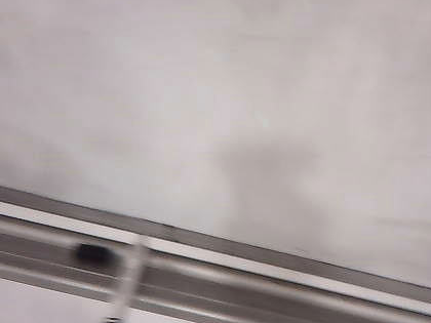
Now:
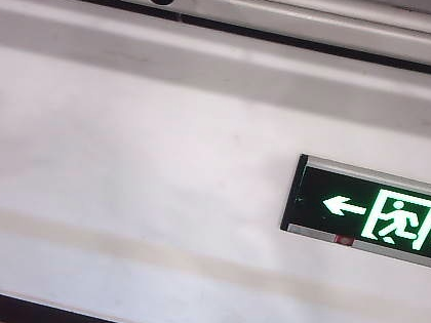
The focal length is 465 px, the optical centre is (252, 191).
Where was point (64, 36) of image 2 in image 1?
hidden
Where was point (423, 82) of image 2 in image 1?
hidden
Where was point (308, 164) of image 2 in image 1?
hidden
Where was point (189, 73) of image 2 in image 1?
hidden
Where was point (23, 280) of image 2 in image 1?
out of view
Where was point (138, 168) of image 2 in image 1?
hidden
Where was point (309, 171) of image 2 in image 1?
hidden
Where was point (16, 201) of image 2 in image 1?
out of view
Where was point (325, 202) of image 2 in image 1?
out of view
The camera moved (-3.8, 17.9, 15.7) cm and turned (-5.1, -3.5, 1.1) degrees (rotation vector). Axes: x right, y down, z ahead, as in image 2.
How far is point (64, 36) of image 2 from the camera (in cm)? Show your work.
Same point in image 1: hidden, so can't triangulate
Depth by eye: about 70.6 cm
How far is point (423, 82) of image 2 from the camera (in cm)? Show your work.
Same point in image 1: hidden, so can't triangulate
Depth by eye: about 65.7 cm
